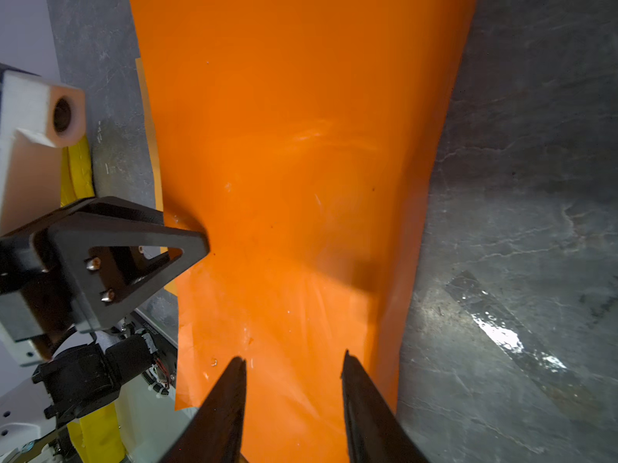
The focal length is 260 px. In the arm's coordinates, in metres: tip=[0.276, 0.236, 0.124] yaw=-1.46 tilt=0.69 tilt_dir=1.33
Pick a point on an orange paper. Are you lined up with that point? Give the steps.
Orange paper: at (301, 93)
Spot straight below the gripper: (347, 311)
Offset right in the picture: about -0.025 m
Offset up in the picture: about 0.095 m
Picture right, in the arm's axes = (cos(yaw), sin(yaw)) = (cos(-1.46), sin(-1.46)) = (0.111, -0.994)
Picture up, in the arm's axes = (-sin(yaw), cos(yaw)) = (0.994, 0.111)
Move = offset right * picture right + offset up * picture up = -0.025 * (0.111, -0.994) + 0.095 * (0.994, 0.111) = (0.092, 0.035) m
New position = tip + move = (0.276, 0.236) + (0.092, 0.035) = (0.368, 0.271) m
Distance to move = sqrt(0.092^2 + 0.035^2) = 0.098 m
Lined up (within 0.02 m)? 0.098 >= 0.02, so no
